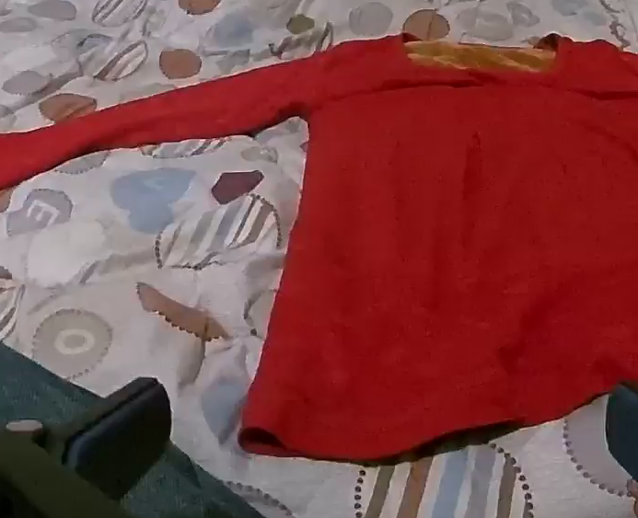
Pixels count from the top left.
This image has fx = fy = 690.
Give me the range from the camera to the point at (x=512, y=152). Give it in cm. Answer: Seen from the camera, the point at (x=512, y=152) lies at a depth of 49.1 cm.
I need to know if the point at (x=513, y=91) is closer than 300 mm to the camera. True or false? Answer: false
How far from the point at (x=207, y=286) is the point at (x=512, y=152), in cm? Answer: The segment joining the point at (x=512, y=152) and the point at (x=207, y=286) has a length of 24.9 cm.
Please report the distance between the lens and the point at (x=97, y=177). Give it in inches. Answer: From where the picture was taken, the point at (x=97, y=177) is about 21.1 in away.
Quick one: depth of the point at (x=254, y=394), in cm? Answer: The distance from the camera to the point at (x=254, y=394) is 32.0 cm.
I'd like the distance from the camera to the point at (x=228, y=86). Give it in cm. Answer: The distance between the lens and the point at (x=228, y=86) is 66.9 cm.
